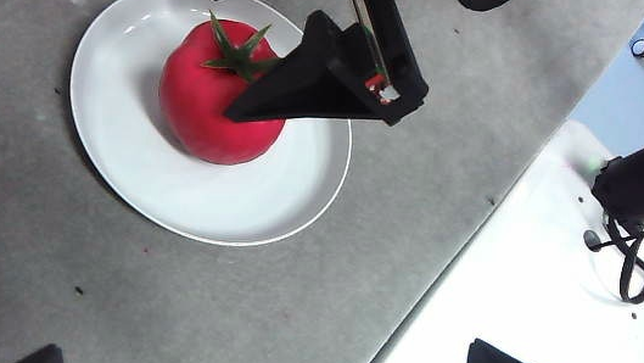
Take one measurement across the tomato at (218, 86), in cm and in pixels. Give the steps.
Physical span ≈ 8.3 cm
Edge pixels: (210, 21), (229, 164)
Apparent span = √((229 − 210)² + (164 − 21)²) = 144 px
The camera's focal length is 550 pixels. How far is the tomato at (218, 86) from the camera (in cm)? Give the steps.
Depth = focal length × physical span / apparent span = 550 × 8.3 / 144 = 31.7 cm
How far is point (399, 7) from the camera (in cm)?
47.9
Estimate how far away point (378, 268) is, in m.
0.386
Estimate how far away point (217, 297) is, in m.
0.334
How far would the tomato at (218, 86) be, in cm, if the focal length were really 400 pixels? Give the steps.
Depth = focal length × physical span / apparent span = 400 × 8.3 / 144 = 23.1 cm
